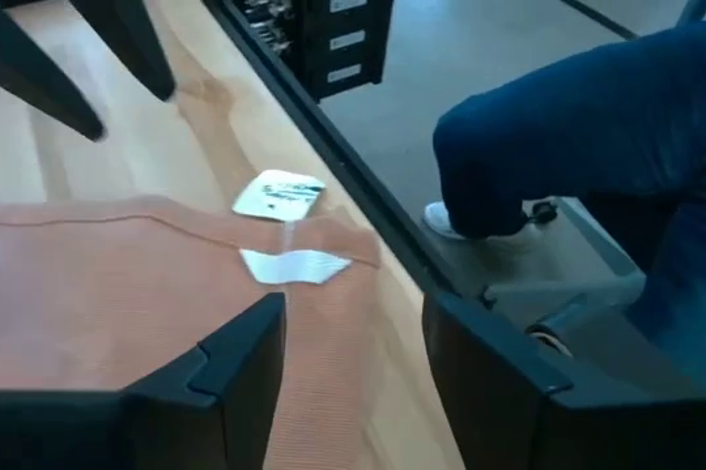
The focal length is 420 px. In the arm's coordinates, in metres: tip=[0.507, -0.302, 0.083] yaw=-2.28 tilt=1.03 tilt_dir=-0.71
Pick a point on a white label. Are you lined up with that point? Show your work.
White label: at (294, 265)
Where the gripper would land if lowered vertically: (345, 400)
Offset right in the image ≈ -0.022 m
Offset up in the image ≈ 0.061 m
Image right, in the arm's axes = (cos(yaw), sin(yaw)) = (cos(-2.28), sin(-2.28)) = (-0.651, -0.759)
Image up, in the arm's axes = (-sin(yaw), cos(yaw)) = (0.759, -0.651)
Move = offset right × image right + offset up × image up = -0.022 × (-0.651, -0.759) + 0.061 × (0.759, -0.651) = (0.061, -0.023) m
New position = tip + move = (0.507, -0.302) + (0.061, -0.023) = (0.568, -0.325) m
Length of the move = √(0.061² + (-0.023)²) = 0.065 m
Lined up (within 0.02 m)? 0.065 ≥ 0.02, so no
